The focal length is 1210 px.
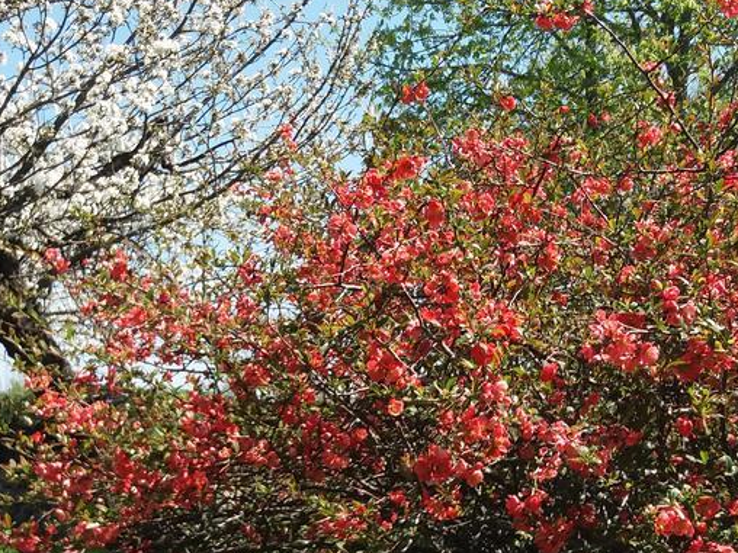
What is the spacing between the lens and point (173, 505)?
394cm

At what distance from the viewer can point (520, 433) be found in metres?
3.21

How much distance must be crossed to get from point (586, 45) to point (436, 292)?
12.6 metres

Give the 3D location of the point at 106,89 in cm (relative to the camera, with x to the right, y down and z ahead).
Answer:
(-199, -141, 912)

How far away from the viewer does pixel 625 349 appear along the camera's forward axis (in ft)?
10.1

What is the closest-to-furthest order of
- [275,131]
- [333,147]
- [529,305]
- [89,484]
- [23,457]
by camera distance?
1. [529,305]
2. [89,484]
3. [23,457]
4. [333,147]
5. [275,131]

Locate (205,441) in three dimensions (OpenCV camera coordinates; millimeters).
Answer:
(-542, 549, 3978)

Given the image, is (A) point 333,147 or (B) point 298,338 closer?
(B) point 298,338

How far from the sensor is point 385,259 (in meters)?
3.54

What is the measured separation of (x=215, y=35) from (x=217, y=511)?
6554 millimetres

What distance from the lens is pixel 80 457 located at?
14.9ft

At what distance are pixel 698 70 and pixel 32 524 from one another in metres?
3.33

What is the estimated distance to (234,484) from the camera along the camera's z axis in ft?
12.9

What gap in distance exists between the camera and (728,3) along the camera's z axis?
3907mm

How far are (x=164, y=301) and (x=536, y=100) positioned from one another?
6.69ft

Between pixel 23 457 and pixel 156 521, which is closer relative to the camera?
pixel 156 521

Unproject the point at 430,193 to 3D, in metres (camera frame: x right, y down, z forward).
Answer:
(0.19, -0.26, 3.82)

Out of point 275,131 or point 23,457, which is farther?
point 275,131

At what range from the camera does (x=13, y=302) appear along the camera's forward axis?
5.24m

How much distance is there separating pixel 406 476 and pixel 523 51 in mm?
13762

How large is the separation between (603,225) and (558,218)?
0.14 m

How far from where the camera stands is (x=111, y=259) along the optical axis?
18.1ft

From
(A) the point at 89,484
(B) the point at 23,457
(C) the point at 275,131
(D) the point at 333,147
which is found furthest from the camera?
(C) the point at 275,131
